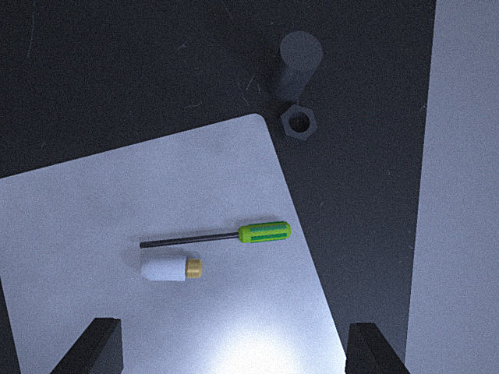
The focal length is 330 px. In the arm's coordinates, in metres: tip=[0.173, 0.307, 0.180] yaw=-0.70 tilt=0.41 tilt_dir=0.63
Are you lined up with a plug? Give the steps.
Plug: pixel (171, 268)
Where the gripper would land: (214, 281)
Error right in the image ~ -0.036 m
Error up in the image ~ 0.012 m
Image right, in the arm's axes = (cos(yaw), sin(yaw)) = (cos(-0.70), sin(-0.70)) = (0.765, -0.644)
Image up, in the arm's axes = (-sin(yaw), cos(yaw)) = (0.644, 0.765)
Move = error right * image right + error up * image up = -0.036 * (0.765, -0.644) + 0.012 * (0.644, 0.765) = (-0.020, 0.032) m
Goal = tip + move = (0.173, 0.307) + (-0.020, 0.032) = (0.153, 0.339) m
Distance to move = sqrt((-0.020)**2 + 0.032**2) = 0.038 m
Lined up (within 0.02 m)? 0.038 >= 0.02, so no
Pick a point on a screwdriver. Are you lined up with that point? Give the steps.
Screwdriver: pixel (242, 234)
Where the gripper would land: (214, 281)
Error right in the image ~ 0.022 m
Error up in the image ~ 0.041 m
Image right, in the arm's axes = (cos(yaw), sin(yaw)) = (cos(-0.70), sin(-0.70)) = (0.765, -0.644)
Image up, in the arm's axes = (-sin(yaw), cos(yaw)) = (0.644, 0.765)
Move = error right * image right + error up * image up = 0.022 * (0.765, -0.644) + 0.041 * (0.644, 0.765) = (0.043, 0.017) m
Goal = tip + move = (0.173, 0.307) + (0.043, 0.017) = (0.216, 0.324) m
Distance to move = sqrt(0.043**2 + 0.017**2) = 0.046 m
Lined up (within 0.02 m)? 0.046 >= 0.02, so no
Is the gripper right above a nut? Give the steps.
Nut: pixel (301, 116)
Where the gripper would land: (214, 281)
Error right in the image ~ 0.077 m
Error up in the image ~ 0.157 m
Image right, in the arm's axes = (cos(yaw), sin(yaw)) = (cos(-0.70), sin(-0.70)) = (0.765, -0.644)
Image up, in the arm's axes = (-sin(yaw), cos(yaw)) = (0.644, 0.765)
Move = error right * image right + error up * image up = 0.077 * (0.765, -0.644) + 0.157 * (0.644, 0.765) = (0.160, 0.071) m
Goal = tip + move = (0.173, 0.307) + (0.160, 0.071) = (0.333, 0.378) m
Distance to move = sqrt(0.160**2 + 0.071**2) = 0.175 m
Lined up (within 0.02 m)? 0.175 >= 0.02, so no
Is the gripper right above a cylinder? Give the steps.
Cylinder: pixel (293, 66)
Where the gripper would land: (214, 281)
Error right in the image ~ 0.056 m
Error up in the image ~ 0.176 m
Image right, in the arm's axes = (cos(yaw), sin(yaw)) = (cos(-0.70), sin(-0.70)) = (0.765, -0.644)
Image up, in the arm's axes = (-sin(yaw), cos(yaw)) = (0.644, 0.765)
Move = error right * image right + error up * image up = 0.056 * (0.765, -0.644) + 0.176 * (0.644, 0.765) = (0.156, 0.099) m
Goal = tip + move = (0.173, 0.307) + (0.156, 0.099) = (0.329, 0.406) m
Distance to move = sqrt(0.156**2 + 0.099**2) = 0.185 m
Lined up (within 0.02 m)? 0.185 >= 0.02, so no
